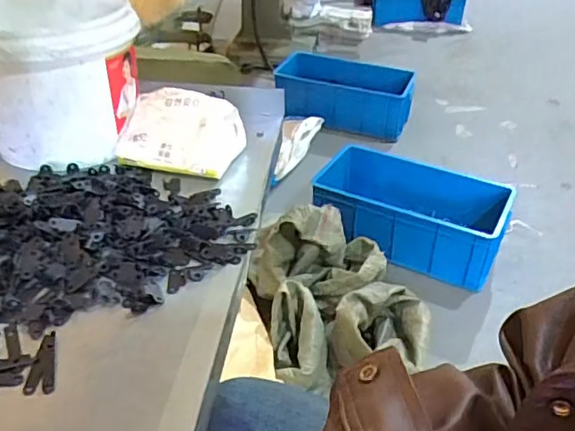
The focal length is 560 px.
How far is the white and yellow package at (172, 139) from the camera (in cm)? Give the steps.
Endpoints: (128, 121), (246, 144)
Real span ≈ 13.2 cm
Span in the image = √((246 - 128)² + (144 - 121)²) = 120 px
Depth = focal length · real span / span in the image = 560 · 13.2 / 120 = 61.6 cm
